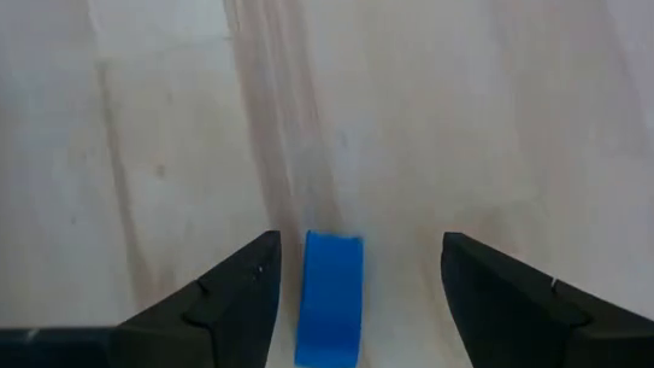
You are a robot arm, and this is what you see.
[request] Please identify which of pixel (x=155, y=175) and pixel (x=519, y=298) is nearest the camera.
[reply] Pixel (x=519, y=298).
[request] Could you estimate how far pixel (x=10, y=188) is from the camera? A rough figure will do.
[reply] Roughly 0.13 meters.
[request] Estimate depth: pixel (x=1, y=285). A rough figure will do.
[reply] Roughly 0.12 meters.
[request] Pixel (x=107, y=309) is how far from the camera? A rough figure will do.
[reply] Roughly 0.13 meters.
